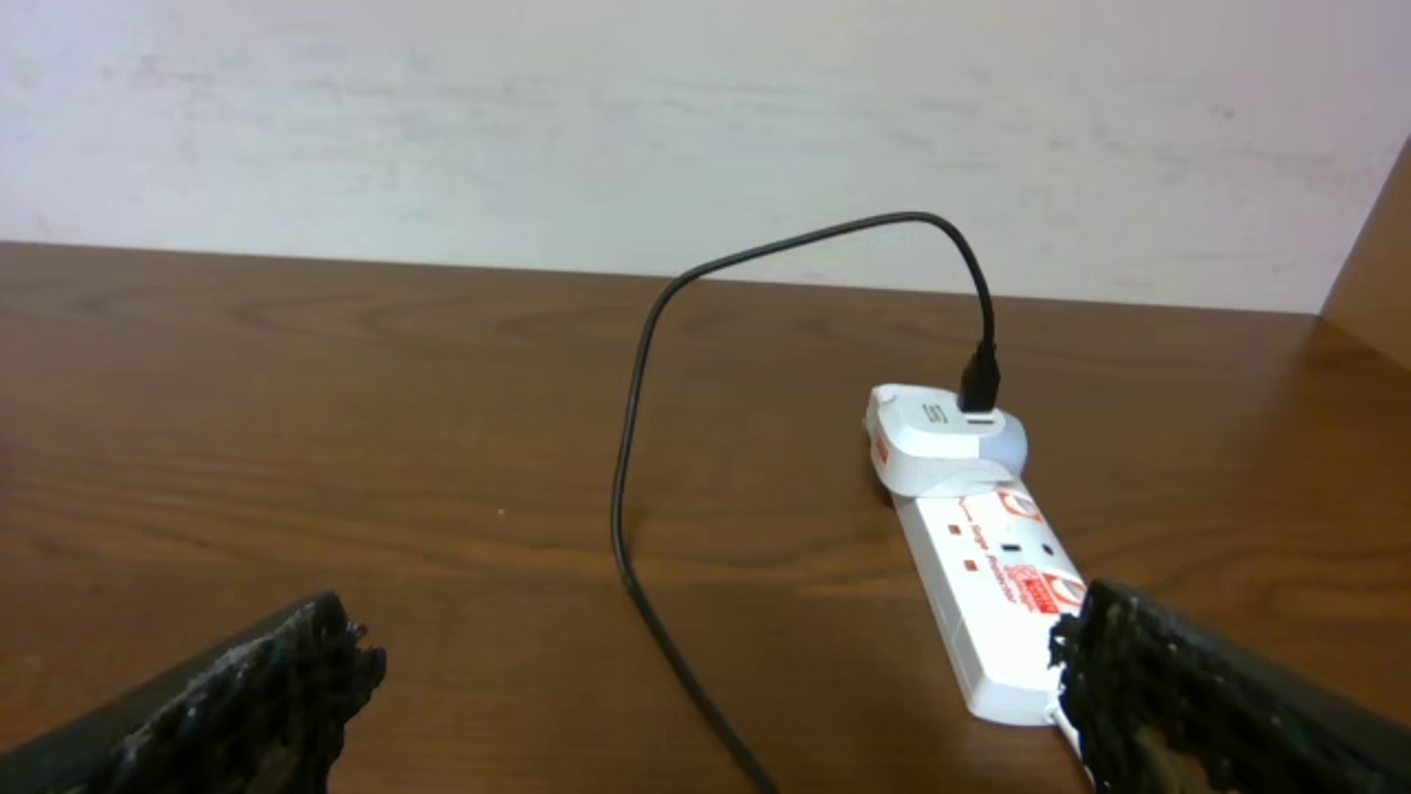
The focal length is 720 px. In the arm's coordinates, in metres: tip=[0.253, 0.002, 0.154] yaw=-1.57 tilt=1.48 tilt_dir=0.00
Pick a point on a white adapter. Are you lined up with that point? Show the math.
White adapter: at (1002, 581)
Where the gripper would land if lowered vertically: below the image
Offset right in the image ≈ 0.128 m
Offset up in the image ≈ 0.154 m
Image right, in the arm's axes = (cos(yaw), sin(yaw)) = (cos(-1.57), sin(-1.57)) = (0.001, -1.000)
Image up, in the arm's axes = (-sin(yaw), cos(yaw)) = (1.000, 0.001)
Move = offset right * image right + offset up * image up = 0.128 * (0.001, -1.000) + 0.154 * (1.000, 0.001) = (0.154, -0.128) m
Target = tip + move = (0.253, 0.002) + (0.154, -0.128) = (0.407, -0.126) m
Length of the move = sqrt(0.154^2 + (-0.128)^2) = 0.200 m
Lined up (within 0.02 m)? 0.200 >= 0.02, so no
